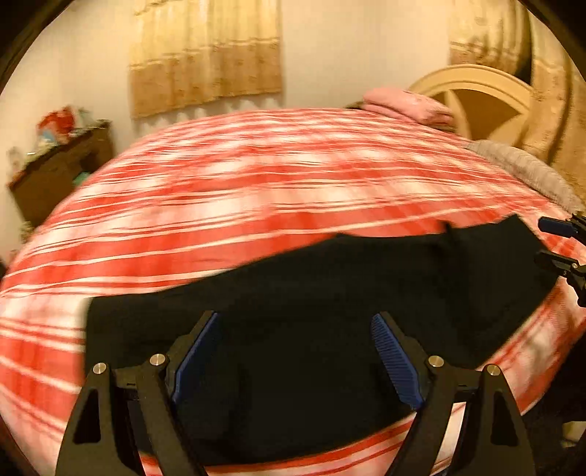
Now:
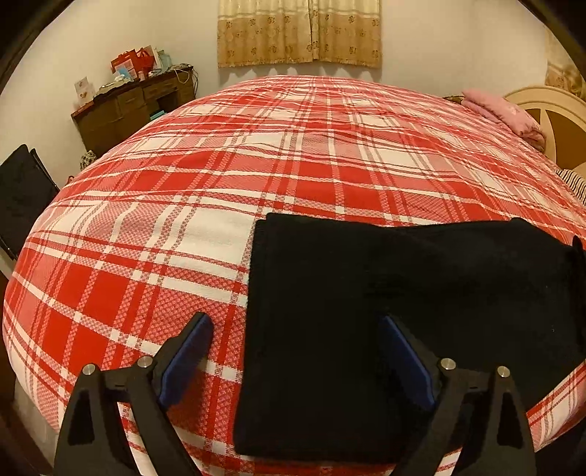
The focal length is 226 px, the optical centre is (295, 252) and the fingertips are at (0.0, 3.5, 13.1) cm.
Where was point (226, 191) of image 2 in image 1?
[83, 280]
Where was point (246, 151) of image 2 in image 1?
[105, 237]
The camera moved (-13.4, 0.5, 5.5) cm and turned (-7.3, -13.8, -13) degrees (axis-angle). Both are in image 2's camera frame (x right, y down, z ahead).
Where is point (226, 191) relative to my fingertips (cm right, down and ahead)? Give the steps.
Match in image 1: (83, 280)
Lens distortion: too large to triangulate
Depth ≈ 16.7 cm
Right of the camera ≈ -5.4 cm
Down from the camera ≈ -4.8 cm
Offset = (right, down, depth) - fingertips = (-5.4, -4.8, 16.7) - (0.0, 3.5, 13.1) = (-5.4, -8.3, 3.6) cm
Between the fingers? no
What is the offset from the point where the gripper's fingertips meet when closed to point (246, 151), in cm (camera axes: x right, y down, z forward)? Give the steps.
Match in image 1: (105, 237)
Lens distortion: too large to triangulate
Depth ≈ 22.1 cm
Right of the camera ≈ -5.3 cm
Down from the camera ≈ -10.9 cm
Offset = (right, down, depth) - fingertips = (-5.3, -10.9, 22.1) - (0.0, 3.5, 13.1) = (-5.3, -14.4, 9.0) cm
Between the fingers? no
